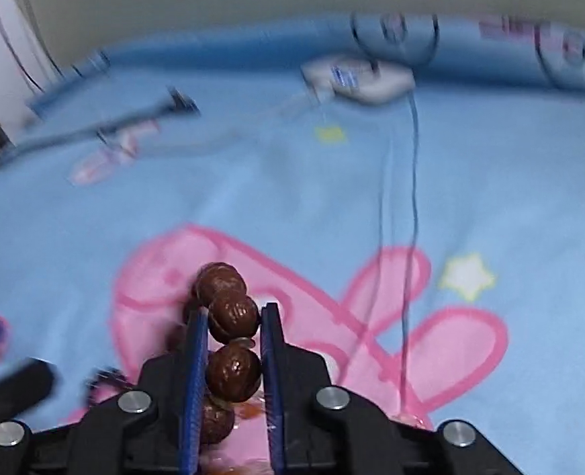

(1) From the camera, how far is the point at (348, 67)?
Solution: 349 mm
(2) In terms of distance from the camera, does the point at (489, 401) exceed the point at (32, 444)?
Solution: yep
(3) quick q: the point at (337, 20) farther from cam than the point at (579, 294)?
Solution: yep
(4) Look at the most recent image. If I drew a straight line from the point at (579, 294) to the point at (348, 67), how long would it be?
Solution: 272 mm
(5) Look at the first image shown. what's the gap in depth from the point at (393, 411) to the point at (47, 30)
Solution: 383 mm
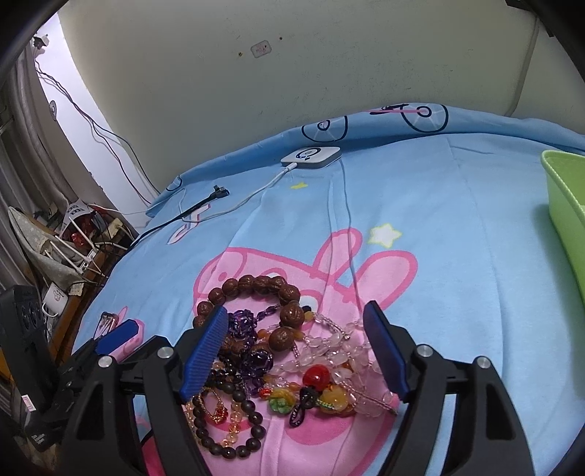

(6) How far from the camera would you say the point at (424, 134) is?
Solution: 241 mm
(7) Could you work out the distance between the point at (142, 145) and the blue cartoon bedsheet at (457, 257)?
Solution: 736 mm
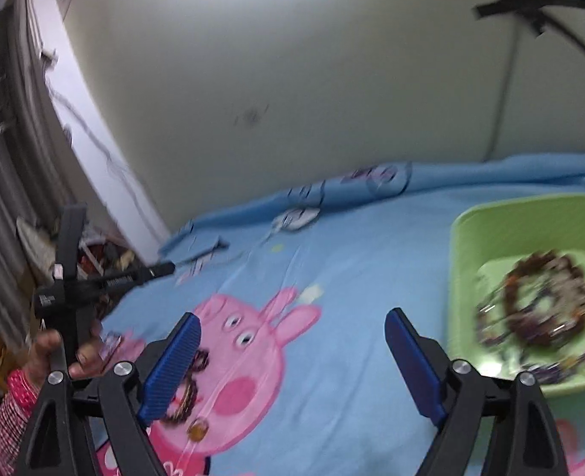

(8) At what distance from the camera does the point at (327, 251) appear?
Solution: 350 mm
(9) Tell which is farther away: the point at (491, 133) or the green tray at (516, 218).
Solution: the point at (491, 133)
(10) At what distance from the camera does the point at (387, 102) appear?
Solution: 324 mm
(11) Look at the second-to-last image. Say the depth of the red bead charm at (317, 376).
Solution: 108 mm
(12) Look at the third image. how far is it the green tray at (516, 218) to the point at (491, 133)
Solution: 177 mm
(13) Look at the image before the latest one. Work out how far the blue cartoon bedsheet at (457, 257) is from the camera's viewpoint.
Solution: 132 mm
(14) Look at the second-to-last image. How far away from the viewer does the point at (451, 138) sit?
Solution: 215 mm
